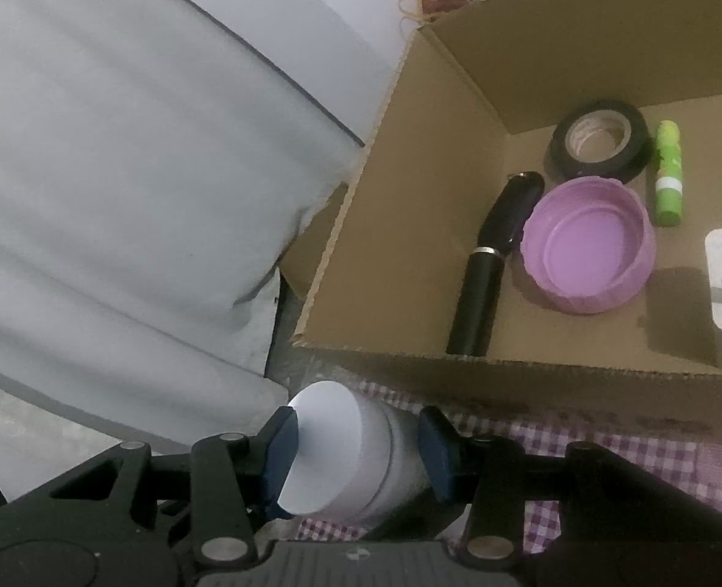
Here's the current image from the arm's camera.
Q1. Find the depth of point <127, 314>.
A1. About 94.8 centimetres from the camera.

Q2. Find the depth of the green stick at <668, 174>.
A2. About 19.6 centimetres from the camera.

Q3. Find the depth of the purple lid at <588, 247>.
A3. About 22.7 centimetres from the camera.

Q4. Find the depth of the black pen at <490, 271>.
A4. About 25.5 centimetres from the camera.

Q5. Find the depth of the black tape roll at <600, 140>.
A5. About 24.4 centimetres from the camera.

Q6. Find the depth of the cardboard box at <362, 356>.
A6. About 14.9 centimetres from the camera.

